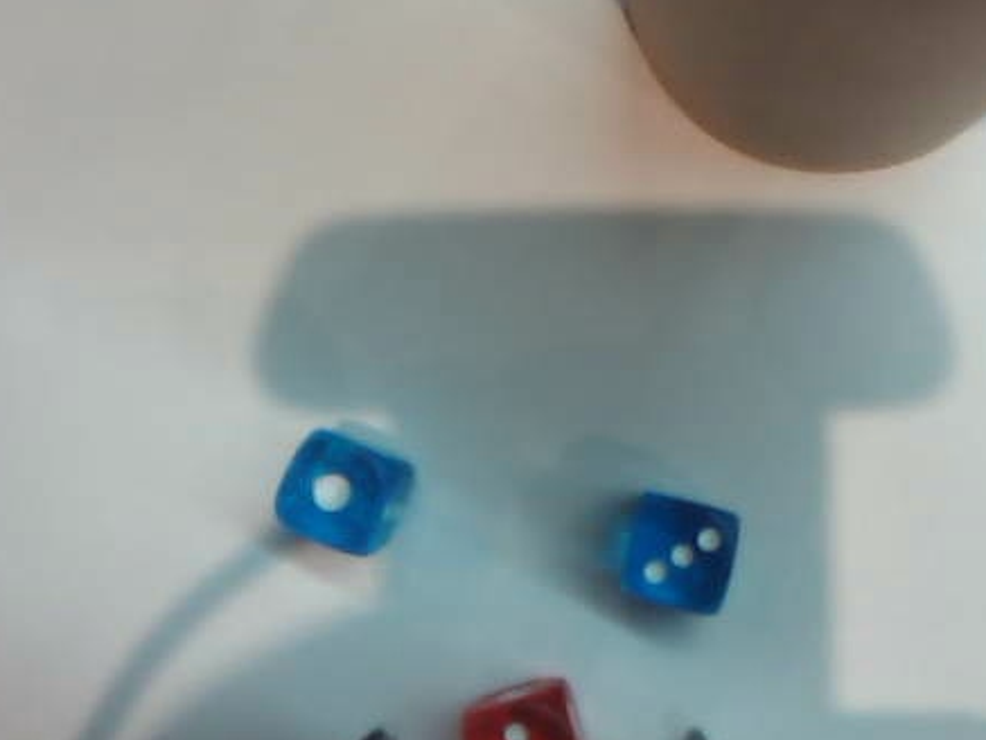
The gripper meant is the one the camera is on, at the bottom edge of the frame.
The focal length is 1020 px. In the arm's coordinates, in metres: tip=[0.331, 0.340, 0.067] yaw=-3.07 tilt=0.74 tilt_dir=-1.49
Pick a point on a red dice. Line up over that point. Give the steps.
Red dice: at (517, 729)
Where the gripper would land: (559, 691)
Gap right in the image ≈ -0.004 m
Gap up in the image ≈ -0.004 m
Image right, in the arm's axes = (cos(yaw), sin(yaw)) = (cos(-3.07), sin(-3.07)) = (-0.997, -0.072)
Image up, in the arm's axes = (-sin(yaw), cos(yaw)) = (0.072, -0.997)
Move = gap right · image right + gap up · image up = -0.004 · (-0.997, -0.072) + (-0.004) · (0.072, -0.997) = (0.004, 0.004) m
Target = tip + move = (0.331, 0.340) + (0.004, 0.004) = (0.335, 0.344) m
Length of the move = √(0.004² + 0.004²) = 0.006 m
Lined up before moving (within 0.02 m)? 0.006 < 0.02, so yes
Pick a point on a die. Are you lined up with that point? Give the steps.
Die: at (341, 492)
Where the gripper would land: (559, 691)
Gap right in the image ≈ -0.024 m
Gap up in the image ≈ 0.022 m
Image right, in the arm's axes = (cos(yaw), sin(yaw)) = (cos(-3.07), sin(-3.07)) = (-0.997, -0.072)
Image up, in the arm's axes = (-sin(yaw), cos(yaw)) = (0.072, -0.997)
Move = gap right · image right + gap up · image up = -0.024 · (-0.997, -0.072) + 0.022 · (0.072, -0.997) = (0.026, -0.020) m
Target = tip + move = (0.331, 0.340) + (0.026, -0.020) = (0.357, 0.320) m
Length of the move = √(0.026² + (-0.020)²) = 0.033 m
Lined up (within 0.02 m)? 0.033 ≥ 0.02, so no
